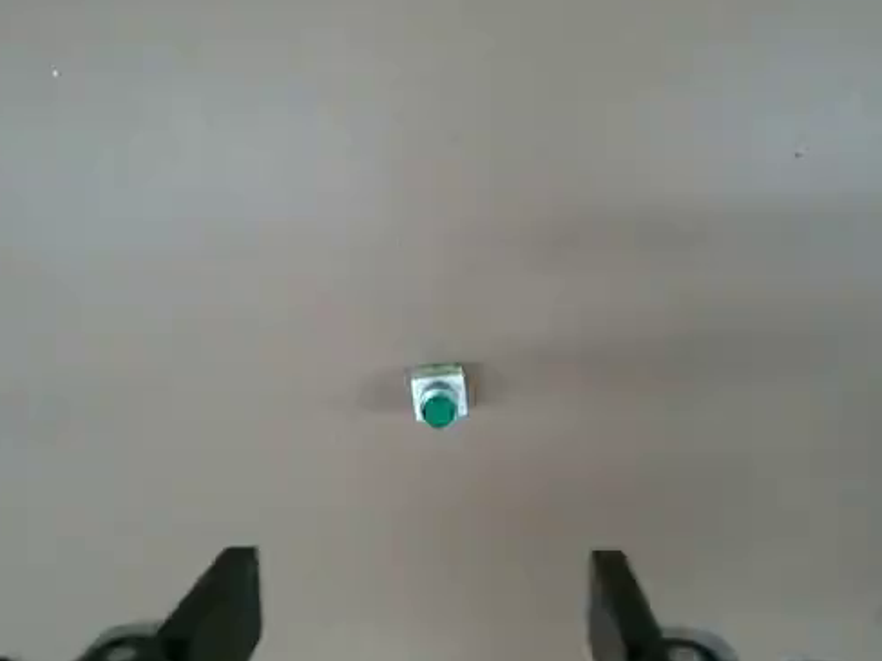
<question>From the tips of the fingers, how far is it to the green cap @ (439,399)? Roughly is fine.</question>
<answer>33 cm</answer>
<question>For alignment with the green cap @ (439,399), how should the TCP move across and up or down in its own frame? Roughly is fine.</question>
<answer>2 cm left, then 3 cm down</answer>
